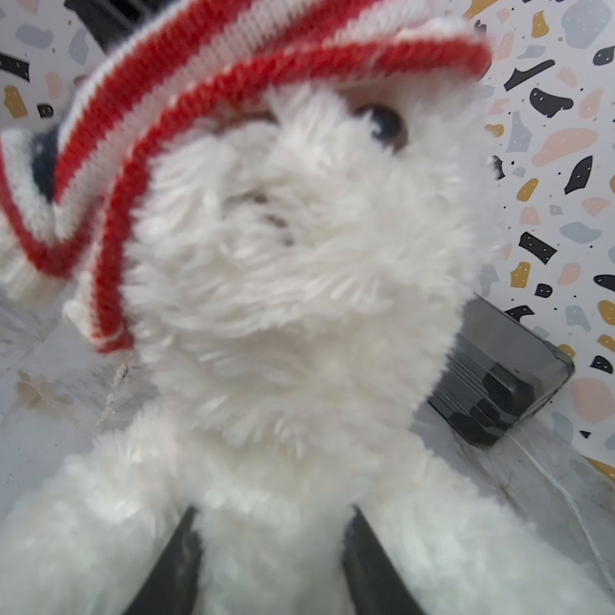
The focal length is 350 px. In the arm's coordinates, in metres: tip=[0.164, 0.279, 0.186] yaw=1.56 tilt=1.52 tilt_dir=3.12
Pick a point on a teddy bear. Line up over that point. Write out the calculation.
Teddy bear: pixel (254, 193)
Where the gripper would land: (268, 501)
Gap right in the image ≈ -0.025 m
Gap up in the image ≈ 0.009 m
Image right, in the arm's axes = (cos(yaw), sin(yaw)) = (cos(1.56), sin(1.56)) = (0.011, 1.000)
Image up, in the arm's axes = (-sin(yaw), cos(yaw)) = (-1.000, 0.011)
Move = gap right · image right + gap up · image up = -0.025 · (0.011, 1.000) + 0.009 · (-1.000, 0.011) = (-0.009, -0.025) m
New position = tip + move = (0.164, 0.279) + (-0.009, -0.025) = (0.155, 0.254) m
Distance to move = √((-0.009)² + (-0.025)²) = 0.027 m
Lined up to begin with (within 0.02 m)? 0.027 ≥ 0.02, so no
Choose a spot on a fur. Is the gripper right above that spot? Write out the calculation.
Fur: pixel (309, 248)
Where the gripper would land: (268, 501)
Gap right in the image ≈ -0.013 m (as if seen from straight overhead; perspective puts the point's pixel right of the landing spot)
Gap up in the image ≈ 0.004 m
Image right, in the arm's axes = (cos(yaw), sin(yaw)) = (cos(1.56), sin(1.56)) = (0.011, 1.000)
Image up, in the arm's axes = (-sin(yaw), cos(yaw)) = (-1.000, 0.011)
Move = gap right · image right + gap up · image up = -0.013 · (0.011, 1.000) + 0.004 · (-1.000, 0.011) = (-0.004, -0.013) m
New position = tip + move = (0.164, 0.279) + (-0.004, -0.013) = (0.160, 0.266) m
Distance to move = √((-0.004)² + (-0.013)²) = 0.014 m
Lined up (within 0.02 m)? 0.014 < 0.02, so yes
